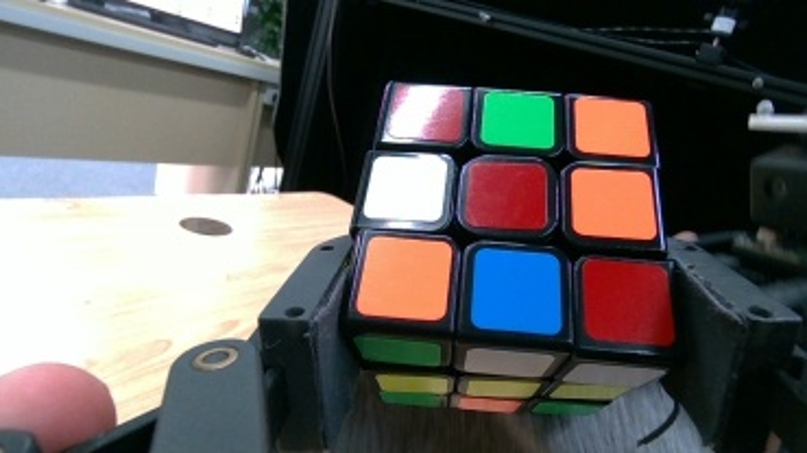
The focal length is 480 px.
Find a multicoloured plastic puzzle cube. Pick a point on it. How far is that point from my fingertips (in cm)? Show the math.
Where the fingertips would meet: pixel (493, 292), depth: about 11.4 cm
Multicoloured plastic puzzle cube: pixel (509, 314), depth: about 8.9 cm
Ahead = object depth - fingertip depth = 8.9 - 11.4 = -2.5 cm
Right of the fingertips: about 0.1 cm
Down from the fingertips: about 0.3 cm
Distance = sqrt(ahead^2 + right^2 + down^2) = sqrt((-2.5)^2 + 0.1^2 + 0.3^2) = 2.5 cm
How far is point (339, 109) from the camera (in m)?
1.526
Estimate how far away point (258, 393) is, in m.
0.064
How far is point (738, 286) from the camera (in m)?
0.082
